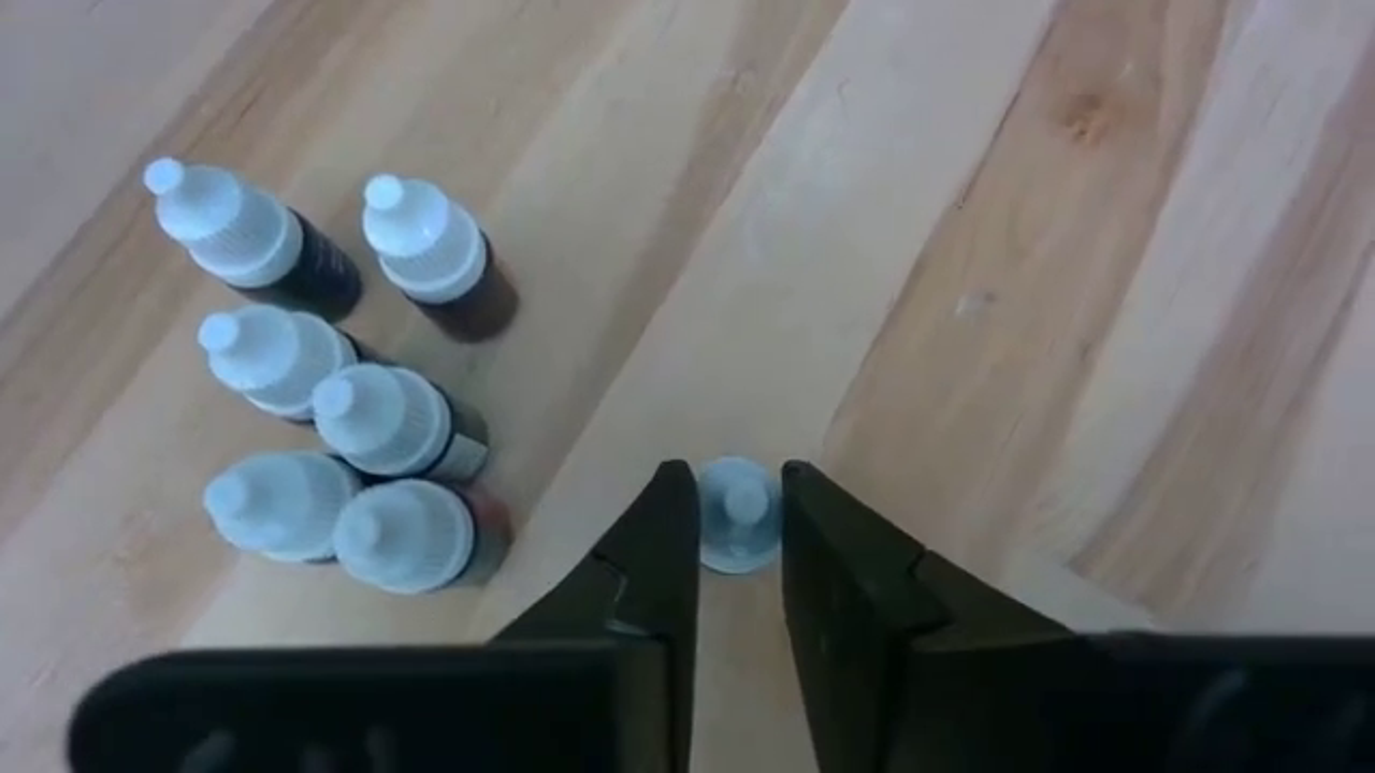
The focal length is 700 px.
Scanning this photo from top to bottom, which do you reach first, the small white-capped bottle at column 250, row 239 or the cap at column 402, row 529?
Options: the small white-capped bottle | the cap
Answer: the small white-capped bottle
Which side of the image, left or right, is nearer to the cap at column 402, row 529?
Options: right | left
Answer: left
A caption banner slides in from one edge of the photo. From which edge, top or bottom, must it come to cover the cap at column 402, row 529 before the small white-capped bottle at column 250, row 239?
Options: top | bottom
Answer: bottom
